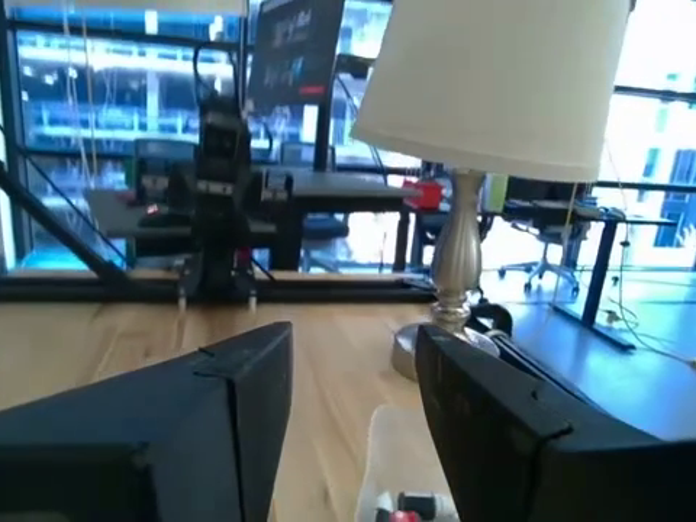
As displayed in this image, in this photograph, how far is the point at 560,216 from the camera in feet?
9.91

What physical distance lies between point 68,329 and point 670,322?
3881 millimetres

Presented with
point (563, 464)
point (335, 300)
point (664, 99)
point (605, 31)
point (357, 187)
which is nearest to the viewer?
point (563, 464)

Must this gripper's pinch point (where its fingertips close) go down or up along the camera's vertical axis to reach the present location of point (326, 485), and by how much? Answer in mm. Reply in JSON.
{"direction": "down", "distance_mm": 156}

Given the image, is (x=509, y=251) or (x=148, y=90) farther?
(x=509, y=251)

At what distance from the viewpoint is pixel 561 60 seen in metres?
0.42

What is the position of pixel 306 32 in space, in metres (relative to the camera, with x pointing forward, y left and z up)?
(1.245, 0.111, 0.605)

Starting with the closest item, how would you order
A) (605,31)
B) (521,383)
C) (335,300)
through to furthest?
(521,383) → (605,31) → (335,300)

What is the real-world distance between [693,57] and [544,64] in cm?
464.6

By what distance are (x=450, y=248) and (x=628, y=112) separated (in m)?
4.21

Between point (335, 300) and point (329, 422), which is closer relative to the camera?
point (329, 422)

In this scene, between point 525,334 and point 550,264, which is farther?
point 550,264

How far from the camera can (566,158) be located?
17.04 inches

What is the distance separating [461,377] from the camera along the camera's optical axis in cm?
8.2

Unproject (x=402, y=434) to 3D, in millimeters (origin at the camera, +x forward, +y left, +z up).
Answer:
(444, -50, -162)

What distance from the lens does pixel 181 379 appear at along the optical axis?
6.5 centimetres

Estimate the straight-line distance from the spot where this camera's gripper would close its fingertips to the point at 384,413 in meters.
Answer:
0.39

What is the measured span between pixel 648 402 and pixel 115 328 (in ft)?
8.40

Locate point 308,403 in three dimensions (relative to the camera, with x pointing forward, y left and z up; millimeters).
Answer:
(477, 41, -145)

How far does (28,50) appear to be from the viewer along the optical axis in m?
2.87

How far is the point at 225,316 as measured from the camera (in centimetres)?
67.4

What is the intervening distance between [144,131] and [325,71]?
8.109ft

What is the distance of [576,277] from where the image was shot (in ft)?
12.01

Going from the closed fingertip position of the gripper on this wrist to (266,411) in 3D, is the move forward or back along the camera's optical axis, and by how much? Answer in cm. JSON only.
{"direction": "back", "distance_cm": 3.1}

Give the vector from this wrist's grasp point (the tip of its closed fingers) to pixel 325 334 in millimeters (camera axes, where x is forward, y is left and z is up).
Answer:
(543, 36, -82)

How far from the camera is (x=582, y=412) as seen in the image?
68 mm

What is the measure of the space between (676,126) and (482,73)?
461.0cm
